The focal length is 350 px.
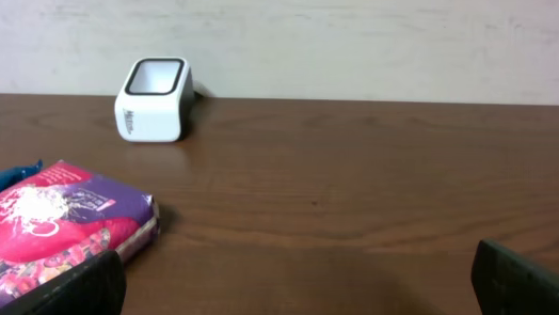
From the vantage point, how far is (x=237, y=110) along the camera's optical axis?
0.580m

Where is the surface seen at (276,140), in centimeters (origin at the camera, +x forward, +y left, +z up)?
(49.4, 0.3, 2.4)

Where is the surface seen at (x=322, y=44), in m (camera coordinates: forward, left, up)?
(0.564, -0.071, 0.186)

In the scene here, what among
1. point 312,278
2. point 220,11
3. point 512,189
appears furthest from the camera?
point 220,11

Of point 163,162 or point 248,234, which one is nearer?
point 248,234

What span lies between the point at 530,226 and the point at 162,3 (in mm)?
580

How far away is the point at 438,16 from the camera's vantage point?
526 mm

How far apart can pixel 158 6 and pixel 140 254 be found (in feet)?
1.337

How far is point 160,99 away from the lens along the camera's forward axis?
18.31 inches

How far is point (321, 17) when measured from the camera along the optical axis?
542 mm

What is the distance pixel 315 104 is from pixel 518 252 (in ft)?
1.229

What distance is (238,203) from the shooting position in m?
0.379

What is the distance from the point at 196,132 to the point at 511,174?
0.425 m

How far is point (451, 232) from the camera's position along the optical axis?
1.100 ft

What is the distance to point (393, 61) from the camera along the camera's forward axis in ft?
1.867

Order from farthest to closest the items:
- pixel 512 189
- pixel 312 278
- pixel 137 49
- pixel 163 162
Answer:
pixel 137 49 → pixel 163 162 → pixel 512 189 → pixel 312 278

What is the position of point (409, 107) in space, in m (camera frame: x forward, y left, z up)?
(0.584, -0.223, 0.086)

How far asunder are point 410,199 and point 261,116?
27.3cm

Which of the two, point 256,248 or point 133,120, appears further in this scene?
point 133,120

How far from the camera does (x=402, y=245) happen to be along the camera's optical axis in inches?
12.73

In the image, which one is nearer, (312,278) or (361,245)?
(312,278)

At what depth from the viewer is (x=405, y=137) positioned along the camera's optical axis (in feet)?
1.633

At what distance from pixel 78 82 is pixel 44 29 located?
9.8cm
